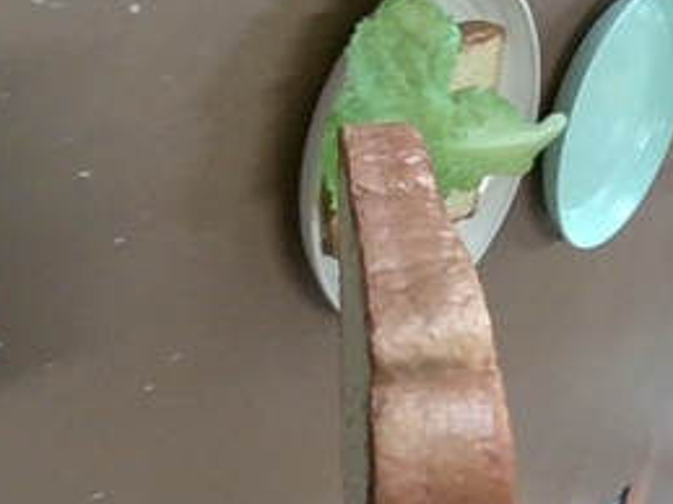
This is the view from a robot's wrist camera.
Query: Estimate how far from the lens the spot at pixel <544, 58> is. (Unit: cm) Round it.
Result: About 65 cm
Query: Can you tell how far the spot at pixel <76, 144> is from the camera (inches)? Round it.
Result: About 16 in
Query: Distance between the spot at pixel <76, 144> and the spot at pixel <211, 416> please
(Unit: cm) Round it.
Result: About 17 cm
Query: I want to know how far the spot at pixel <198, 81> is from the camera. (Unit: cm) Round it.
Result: About 43 cm
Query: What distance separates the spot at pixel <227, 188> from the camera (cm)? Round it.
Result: About 47 cm
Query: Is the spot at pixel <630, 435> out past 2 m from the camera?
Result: No
